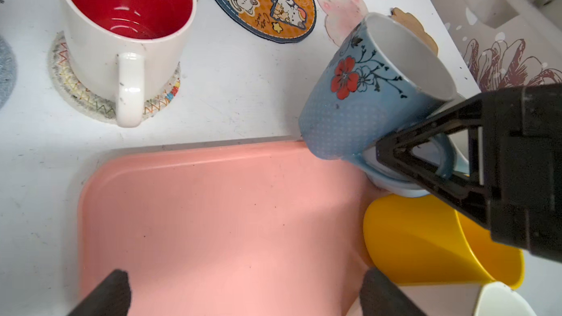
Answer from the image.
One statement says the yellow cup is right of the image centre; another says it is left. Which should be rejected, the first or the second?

the second

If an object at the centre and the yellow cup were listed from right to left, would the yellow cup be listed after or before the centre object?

before

